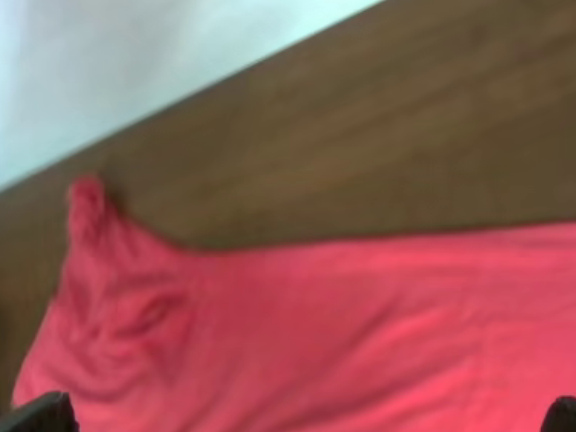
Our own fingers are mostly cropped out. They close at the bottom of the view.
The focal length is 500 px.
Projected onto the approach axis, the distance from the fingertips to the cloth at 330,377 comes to 29 cm.
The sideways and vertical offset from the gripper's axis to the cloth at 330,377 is 2 cm to the right and 23 cm down.
